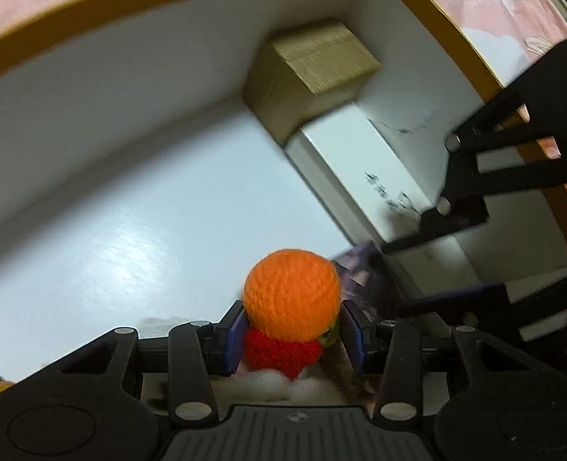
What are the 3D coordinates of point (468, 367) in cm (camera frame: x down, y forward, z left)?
(3.2, 6.9, -4.3)

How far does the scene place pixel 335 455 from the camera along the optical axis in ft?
0.163

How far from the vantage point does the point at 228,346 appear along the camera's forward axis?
4.14 inches

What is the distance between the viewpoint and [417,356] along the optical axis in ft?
0.262

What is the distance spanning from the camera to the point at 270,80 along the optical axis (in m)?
0.179

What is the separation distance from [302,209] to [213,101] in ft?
0.270

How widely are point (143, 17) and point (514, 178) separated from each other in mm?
147

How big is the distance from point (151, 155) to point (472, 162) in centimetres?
15.5

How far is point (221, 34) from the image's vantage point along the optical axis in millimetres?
140

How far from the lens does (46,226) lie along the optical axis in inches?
5.78

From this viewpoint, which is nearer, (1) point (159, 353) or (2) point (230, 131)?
(1) point (159, 353)

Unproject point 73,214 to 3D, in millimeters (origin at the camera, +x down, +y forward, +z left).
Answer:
(-8, 153, 106)

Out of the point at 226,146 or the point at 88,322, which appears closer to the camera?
the point at 88,322

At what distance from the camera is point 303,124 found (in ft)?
0.623

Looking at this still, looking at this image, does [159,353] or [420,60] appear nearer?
[159,353]

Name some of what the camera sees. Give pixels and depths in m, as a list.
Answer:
- gold box [319, 64]: 0.170 m
- white box [366, 176]: 0.200 m

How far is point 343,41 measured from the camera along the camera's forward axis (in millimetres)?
181

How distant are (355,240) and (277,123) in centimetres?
8.2
